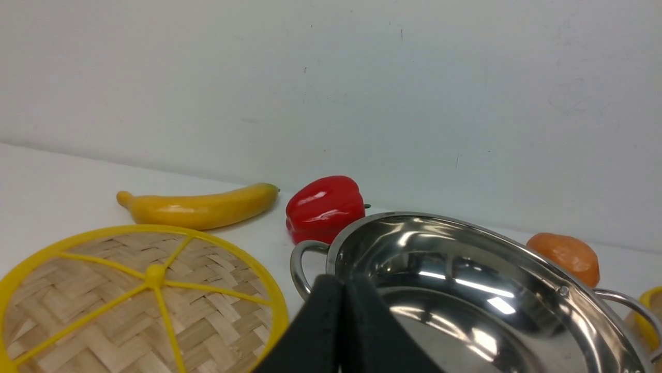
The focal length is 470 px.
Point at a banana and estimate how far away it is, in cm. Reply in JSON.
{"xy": [208, 211], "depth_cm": 50.0}
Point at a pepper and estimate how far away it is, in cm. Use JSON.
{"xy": [325, 206], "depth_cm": 50.7}
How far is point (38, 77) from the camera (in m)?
0.549
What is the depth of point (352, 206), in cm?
51.1
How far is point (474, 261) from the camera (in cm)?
48.6
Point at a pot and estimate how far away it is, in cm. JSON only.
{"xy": [497, 312], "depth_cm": 47.2}
